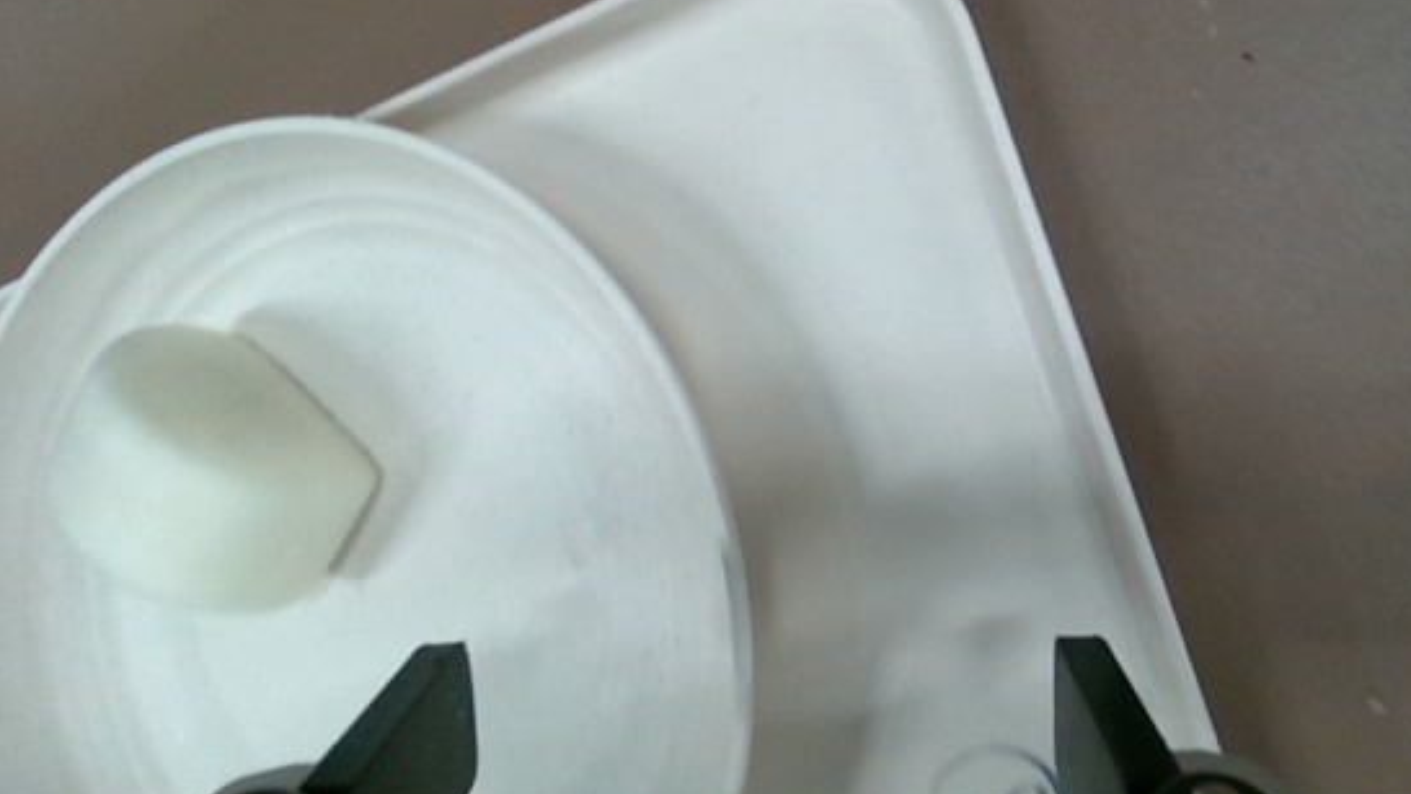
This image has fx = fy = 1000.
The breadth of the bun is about 5.7cm.
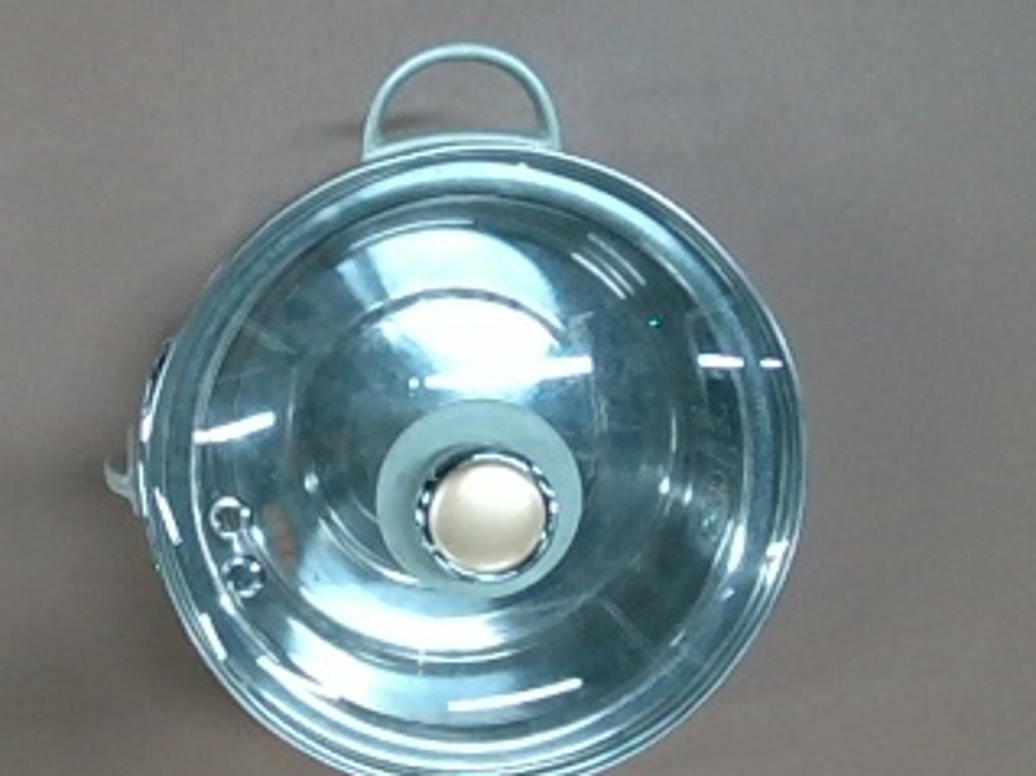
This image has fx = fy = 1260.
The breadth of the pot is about 24.7cm.
